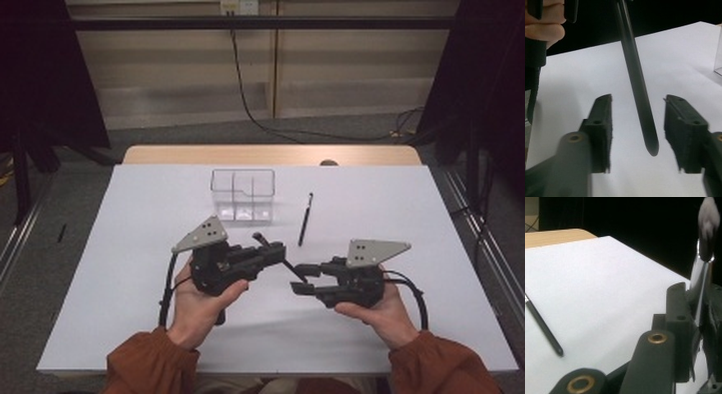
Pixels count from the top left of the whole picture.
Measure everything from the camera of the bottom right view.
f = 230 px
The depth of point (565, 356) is two hundred eighty-three millimetres.
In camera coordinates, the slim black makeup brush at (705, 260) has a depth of seventy-six millimetres.
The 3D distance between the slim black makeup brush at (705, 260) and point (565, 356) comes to two hundred forty-one millimetres.
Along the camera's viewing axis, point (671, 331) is seventy-seven millimetres out.
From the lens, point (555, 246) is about five hundred eight millimetres away.
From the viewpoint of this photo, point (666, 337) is seventy millimetres away.
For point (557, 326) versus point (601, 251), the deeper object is point (601, 251).
